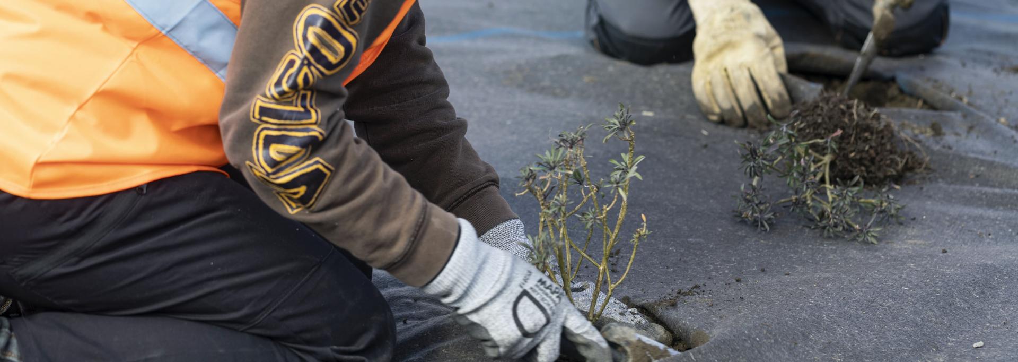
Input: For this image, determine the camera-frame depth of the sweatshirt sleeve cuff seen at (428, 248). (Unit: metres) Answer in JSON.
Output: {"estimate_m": 1.324}
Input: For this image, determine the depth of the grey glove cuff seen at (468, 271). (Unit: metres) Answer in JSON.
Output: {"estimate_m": 1.347}
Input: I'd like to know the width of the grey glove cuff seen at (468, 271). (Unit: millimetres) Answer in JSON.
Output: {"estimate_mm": 87}
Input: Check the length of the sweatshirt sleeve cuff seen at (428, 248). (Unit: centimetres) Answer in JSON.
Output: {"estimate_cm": 10.0}
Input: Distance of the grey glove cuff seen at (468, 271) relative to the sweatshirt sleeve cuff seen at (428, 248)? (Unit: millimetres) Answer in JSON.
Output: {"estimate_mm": 62}
